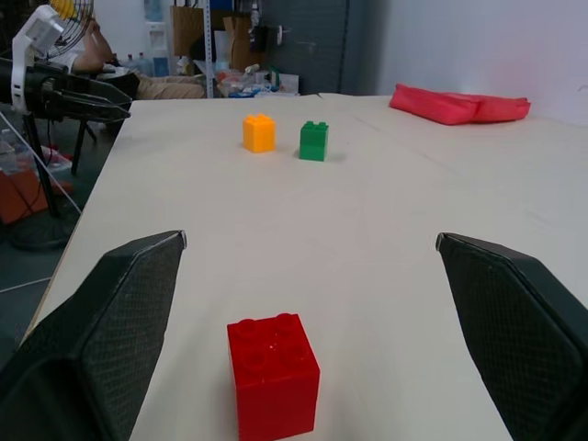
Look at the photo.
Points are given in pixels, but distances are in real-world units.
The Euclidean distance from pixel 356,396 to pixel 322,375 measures 0.018 m.
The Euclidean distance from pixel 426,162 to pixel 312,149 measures 0.146 m.
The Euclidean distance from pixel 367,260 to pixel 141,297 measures 0.197 m.
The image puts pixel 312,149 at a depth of 0.430 m.
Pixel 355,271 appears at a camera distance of 0.240 m.
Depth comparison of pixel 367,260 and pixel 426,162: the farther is pixel 426,162.
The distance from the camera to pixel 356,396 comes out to 0.158 m.
